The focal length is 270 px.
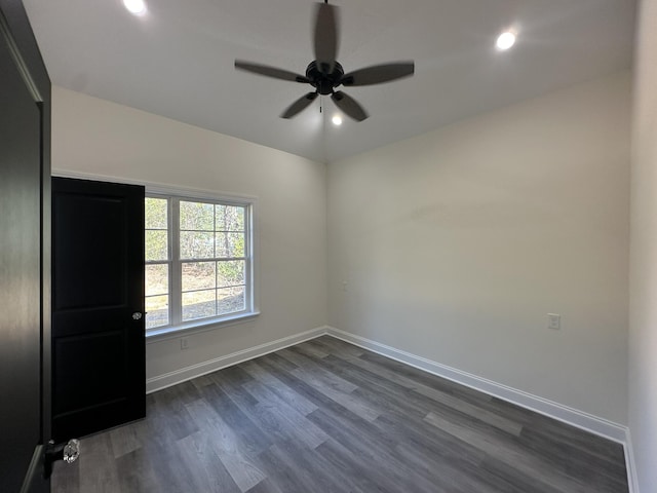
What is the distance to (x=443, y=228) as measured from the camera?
308 centimetres

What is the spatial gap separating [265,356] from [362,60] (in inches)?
138

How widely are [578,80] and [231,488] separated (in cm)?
397

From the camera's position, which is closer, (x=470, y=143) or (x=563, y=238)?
(x=563, y=238)

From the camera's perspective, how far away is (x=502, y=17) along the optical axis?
6.03 feet

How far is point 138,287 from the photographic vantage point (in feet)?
7.87

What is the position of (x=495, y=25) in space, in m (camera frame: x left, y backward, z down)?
(-1.16, -1.89, -1.54)

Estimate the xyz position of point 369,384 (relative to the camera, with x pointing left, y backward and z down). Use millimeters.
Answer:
(-436, -2916, 1483)

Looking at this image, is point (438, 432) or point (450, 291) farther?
point (450, 291)

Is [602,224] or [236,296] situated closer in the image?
[602,224]

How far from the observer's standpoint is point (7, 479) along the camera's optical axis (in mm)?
470

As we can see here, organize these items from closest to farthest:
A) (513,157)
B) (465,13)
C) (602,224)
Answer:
(465,13) < (602,224) < (513,157)

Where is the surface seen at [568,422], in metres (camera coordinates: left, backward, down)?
(-2.02, -2.29, 1.48)

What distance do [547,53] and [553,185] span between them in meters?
1.02

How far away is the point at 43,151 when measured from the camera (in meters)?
0.74

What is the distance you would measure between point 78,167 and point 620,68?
451 centimetres

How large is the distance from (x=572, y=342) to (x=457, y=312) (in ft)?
3.11

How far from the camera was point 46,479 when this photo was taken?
74cm

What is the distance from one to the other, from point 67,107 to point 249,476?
331 centimetres

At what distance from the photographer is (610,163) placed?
6.95 feet

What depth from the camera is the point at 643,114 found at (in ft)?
5.17

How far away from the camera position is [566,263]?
232 centimetres

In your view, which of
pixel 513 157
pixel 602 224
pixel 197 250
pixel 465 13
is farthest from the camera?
pixel 197 250
